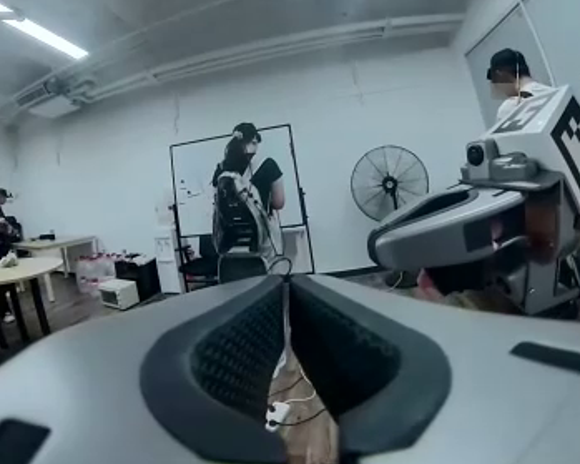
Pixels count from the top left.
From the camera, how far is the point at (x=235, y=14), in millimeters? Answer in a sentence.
The camera is separated from the point at (x=235, y=14) by 2284 mm.
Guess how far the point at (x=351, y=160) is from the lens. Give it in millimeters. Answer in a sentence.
The depth of the point at (x=351, y=160) is 2814 mm.
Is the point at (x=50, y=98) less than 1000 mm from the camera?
No.
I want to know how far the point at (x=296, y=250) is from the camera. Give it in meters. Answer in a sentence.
The point at (x=296, y=250) lies at roughly 2.666 m from the camera.
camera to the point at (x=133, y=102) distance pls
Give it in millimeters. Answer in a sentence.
The z-distance from the camera to the point at (x=133, y=102) is 2981 mm.
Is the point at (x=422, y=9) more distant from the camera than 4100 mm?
No.
